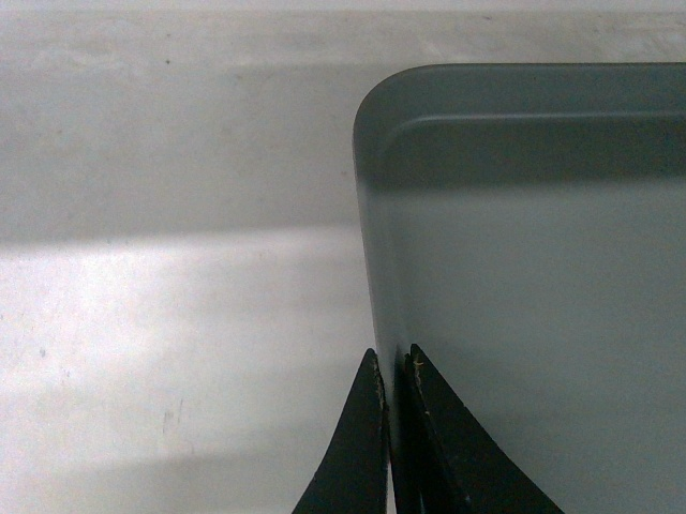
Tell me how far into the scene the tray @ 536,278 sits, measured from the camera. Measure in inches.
~4.6 in
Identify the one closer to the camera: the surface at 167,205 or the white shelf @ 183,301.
The white shelf @ 183,301
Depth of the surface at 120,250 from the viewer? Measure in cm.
~20.5 cm
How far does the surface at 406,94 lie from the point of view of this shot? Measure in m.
~0.142 m
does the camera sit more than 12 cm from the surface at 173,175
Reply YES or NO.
YES
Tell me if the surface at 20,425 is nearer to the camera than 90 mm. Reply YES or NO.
NO
